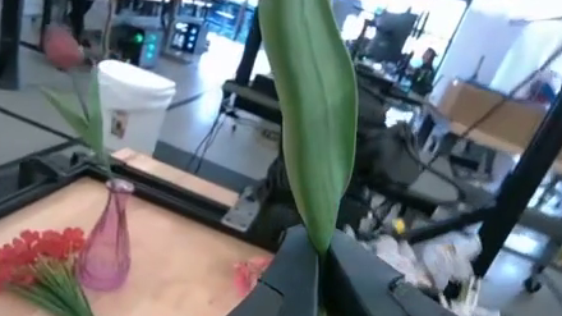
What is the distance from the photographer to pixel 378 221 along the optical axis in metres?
0.57

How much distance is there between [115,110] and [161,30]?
2.76 m

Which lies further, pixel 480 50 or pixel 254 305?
pixel 480 50

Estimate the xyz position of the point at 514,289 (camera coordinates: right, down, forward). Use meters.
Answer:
(1.688, 0.953, 2.938)

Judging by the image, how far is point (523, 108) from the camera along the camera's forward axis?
7.318ft

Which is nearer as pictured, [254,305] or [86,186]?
[254,305]

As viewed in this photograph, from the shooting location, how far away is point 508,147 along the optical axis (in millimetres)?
2290

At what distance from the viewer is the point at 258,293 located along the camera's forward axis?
0.230 ft

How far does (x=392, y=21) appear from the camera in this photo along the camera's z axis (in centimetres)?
353.1

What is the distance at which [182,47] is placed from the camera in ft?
17.05

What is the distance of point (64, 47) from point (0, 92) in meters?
1.34

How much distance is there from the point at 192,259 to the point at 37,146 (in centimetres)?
251.0

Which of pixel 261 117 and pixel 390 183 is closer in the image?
pixel 390 183

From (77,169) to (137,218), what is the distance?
164 millimetres

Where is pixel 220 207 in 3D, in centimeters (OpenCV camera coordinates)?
(-12.3, 10.1, 83.2)

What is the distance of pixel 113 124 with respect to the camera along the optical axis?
2.59 m

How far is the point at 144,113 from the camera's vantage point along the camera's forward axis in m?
2.61
